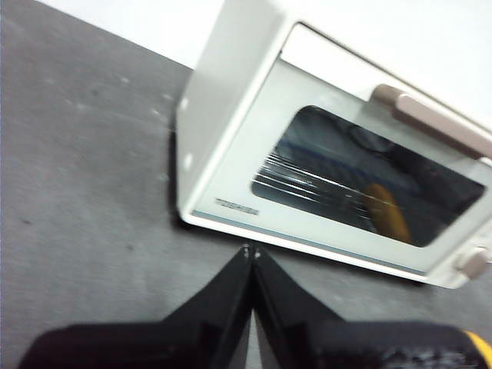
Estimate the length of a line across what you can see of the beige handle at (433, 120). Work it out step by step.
True span ≈ 1.7 cm
Edge pixels: (427, 134), (438, 112)
Apparent span = √((438 - 427)² + (134 - 112)²) = 25 px
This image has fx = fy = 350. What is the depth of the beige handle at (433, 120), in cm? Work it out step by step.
Distance = focal length × true span / apparent span = 350 × 1.7 / 25 = 23.8 cm
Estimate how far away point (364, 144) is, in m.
0.273
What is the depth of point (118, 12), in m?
0.618
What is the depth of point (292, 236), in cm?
31.9
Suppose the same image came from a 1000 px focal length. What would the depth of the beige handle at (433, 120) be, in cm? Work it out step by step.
Distance = focal length × true span / apparent span = 1000 × 1.7 / 25 = 68.0 cm
